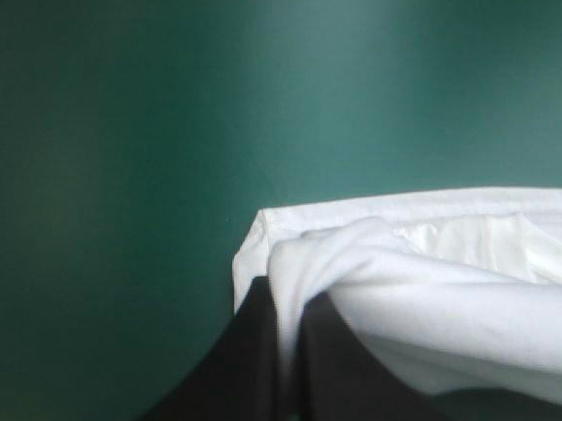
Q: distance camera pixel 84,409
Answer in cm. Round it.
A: Close to 25 centimetres.
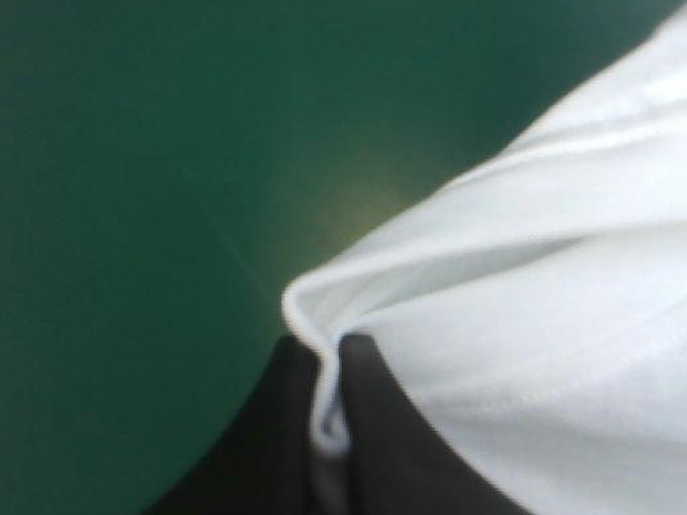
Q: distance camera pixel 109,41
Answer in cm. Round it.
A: Close to 23 centimetres.
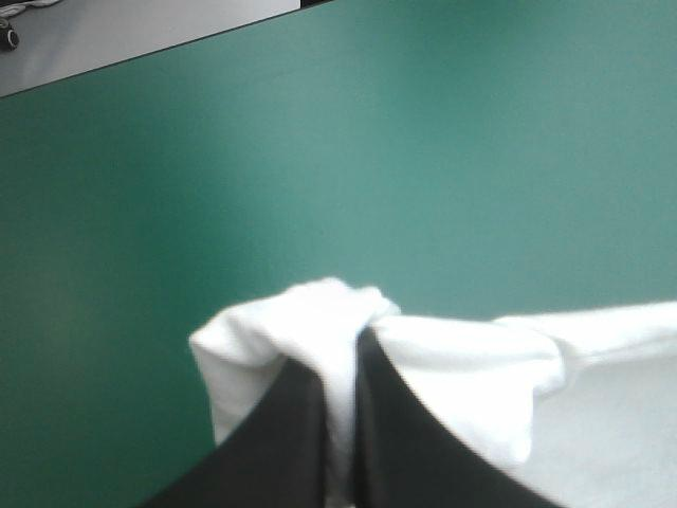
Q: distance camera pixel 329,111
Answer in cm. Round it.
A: Close to 36 centimetres.
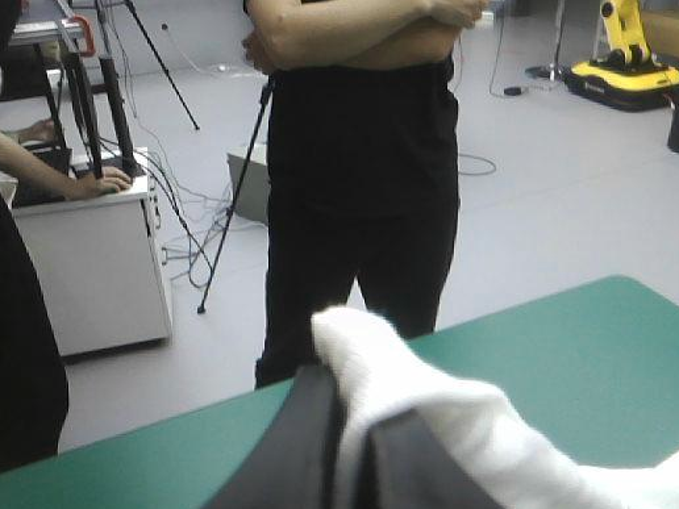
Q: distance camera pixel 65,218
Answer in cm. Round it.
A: Close to 202 centimetres.
